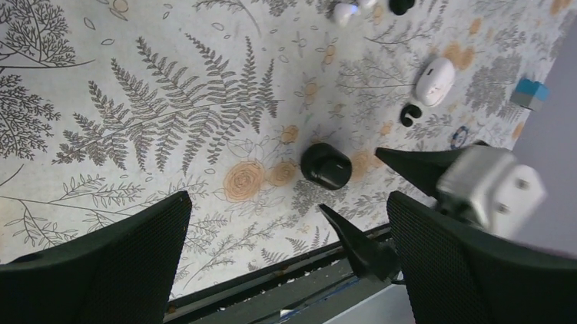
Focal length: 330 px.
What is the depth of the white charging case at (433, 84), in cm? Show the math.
Actual span ≈ 5.4 cm
Opposite edges: (422, 103), (449, 60)
Span in the image = √((449 - 422)² + (103 - 60)²) = 51 px
Depth = focal length × actual span / span in the image = 330 × 5.4 / 51 = 34.9 cm
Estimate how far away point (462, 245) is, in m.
0.084
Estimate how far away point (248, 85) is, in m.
0.250
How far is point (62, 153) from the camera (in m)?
0.195
